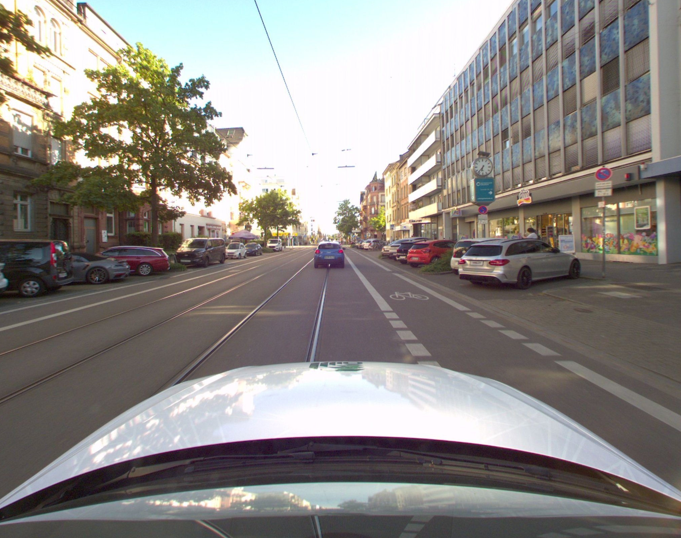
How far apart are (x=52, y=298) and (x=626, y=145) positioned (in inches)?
868

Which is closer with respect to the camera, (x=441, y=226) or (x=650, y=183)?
(x=650, y=183)

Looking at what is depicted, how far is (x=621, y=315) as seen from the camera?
628 centimetres

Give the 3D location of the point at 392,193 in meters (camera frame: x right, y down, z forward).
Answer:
(10.77, -15.58, 67.14)

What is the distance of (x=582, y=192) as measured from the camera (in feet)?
54.0

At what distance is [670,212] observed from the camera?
12.4m

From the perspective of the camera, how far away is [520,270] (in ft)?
31.5

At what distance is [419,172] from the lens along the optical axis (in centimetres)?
4382

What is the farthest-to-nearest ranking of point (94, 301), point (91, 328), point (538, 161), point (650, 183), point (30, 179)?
point (538, 161) > point (30, 179) > point (650, 183) > point (94, 301) > point (91, 328)

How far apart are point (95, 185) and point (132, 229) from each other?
1373 centimetres

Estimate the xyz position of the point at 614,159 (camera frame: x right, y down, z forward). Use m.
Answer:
(12.10, -4.85, 14.41)

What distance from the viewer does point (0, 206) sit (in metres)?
15.0

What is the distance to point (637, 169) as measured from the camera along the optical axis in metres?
12.6

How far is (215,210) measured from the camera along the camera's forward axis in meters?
47.7

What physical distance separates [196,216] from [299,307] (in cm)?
3792

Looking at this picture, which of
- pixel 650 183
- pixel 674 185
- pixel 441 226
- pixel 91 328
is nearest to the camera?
pixel 91 328

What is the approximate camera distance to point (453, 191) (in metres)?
33.5

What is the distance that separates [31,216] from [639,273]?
27108mm

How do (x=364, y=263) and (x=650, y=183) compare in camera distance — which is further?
(x=364, y=263)

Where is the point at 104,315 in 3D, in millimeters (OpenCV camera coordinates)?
(-5209, 987, 7153)

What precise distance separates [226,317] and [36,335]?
3.17m

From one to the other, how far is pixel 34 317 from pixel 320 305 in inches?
249

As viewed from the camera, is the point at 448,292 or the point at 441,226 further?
the point at 441,226
